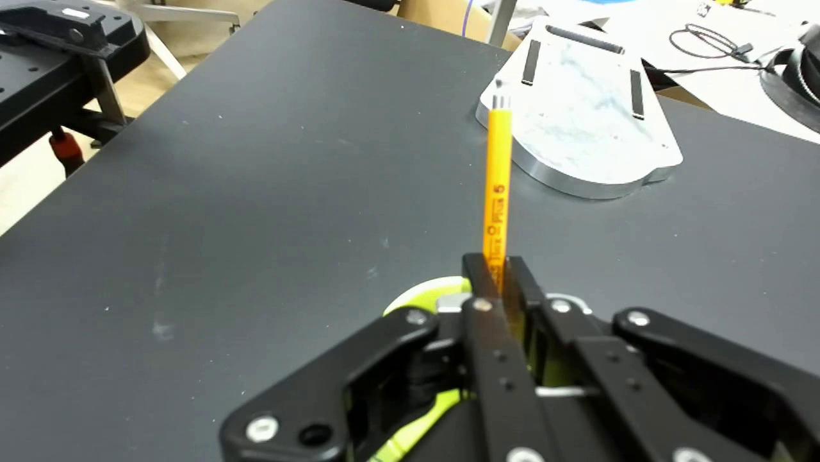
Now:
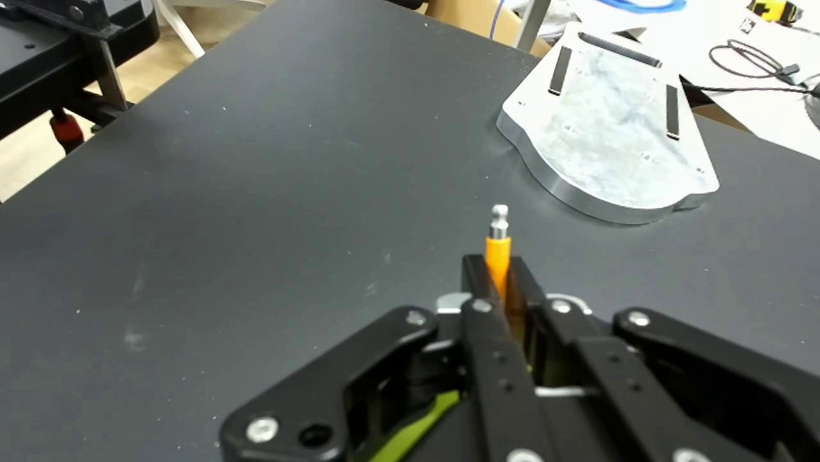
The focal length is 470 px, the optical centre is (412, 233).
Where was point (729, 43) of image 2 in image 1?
[687, 27]
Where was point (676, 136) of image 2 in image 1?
[641, 116]
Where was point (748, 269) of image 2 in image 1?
[713, 232]
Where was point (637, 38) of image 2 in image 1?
[601, 28]
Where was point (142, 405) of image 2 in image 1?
[176, 387]
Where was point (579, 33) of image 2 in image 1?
[546, 26]
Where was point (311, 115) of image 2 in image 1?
[302, 118]
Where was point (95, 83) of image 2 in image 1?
[94, 101]
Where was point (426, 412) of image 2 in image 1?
moved
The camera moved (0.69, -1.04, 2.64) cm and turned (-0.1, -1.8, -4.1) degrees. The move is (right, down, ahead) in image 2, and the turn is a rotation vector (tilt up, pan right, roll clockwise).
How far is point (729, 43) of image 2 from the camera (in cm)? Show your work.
Match in image 1: (687, 27)
Lens distortion: small
Corrected for the turn = (687, 27) rotated by (0.1, 1.8, 4.1) degrees = (722, 43)
Shift in x = 722 - 729 = -7 px, too small to triangulate
Estimated depth ≈ 66.6 cm
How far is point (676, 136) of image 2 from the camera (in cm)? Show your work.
Match in image 1: (641, 116)
Lens distortion: small
Corrected for the turn = (641, 116) rotated by (0.1, 1.8, 4.1) degrees = (668, 131)
Shift in x = 668 - 676 = -8 px, too small to triangulate
Estimated depth ≈ 42.3 cm
